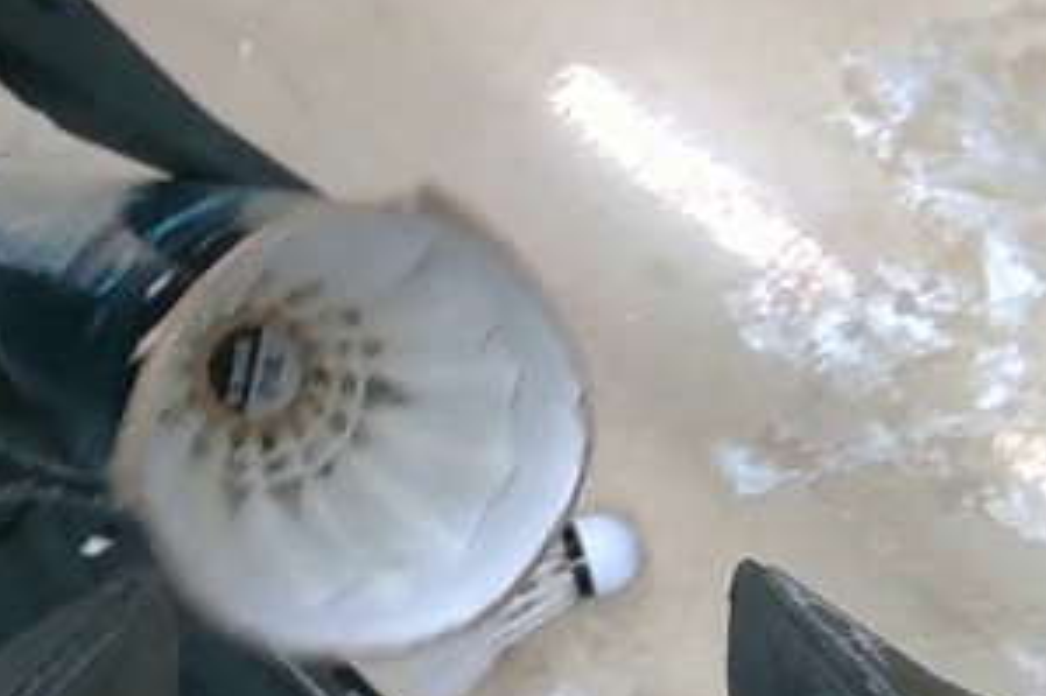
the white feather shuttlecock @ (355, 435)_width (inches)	2.5
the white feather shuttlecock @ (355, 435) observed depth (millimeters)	197
